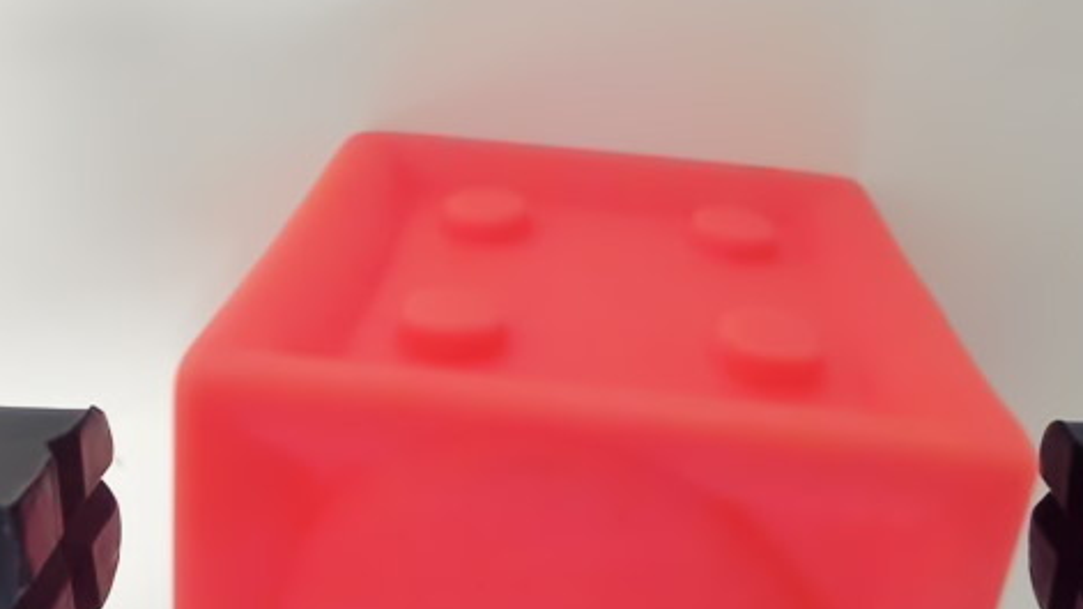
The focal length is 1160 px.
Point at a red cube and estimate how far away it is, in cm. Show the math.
Pixel: (539, 417)
Edge pixels: (178, 410), (1003, 410)
Apparent size = 1003 - 178 = 825 px
True size ~ 5.3 cm
Distance = focal length * true size / apparent size = 1160 * 5.3 / 825 = 7.5 cm
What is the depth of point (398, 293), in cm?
8.4
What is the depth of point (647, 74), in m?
0.116
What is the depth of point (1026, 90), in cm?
11.6
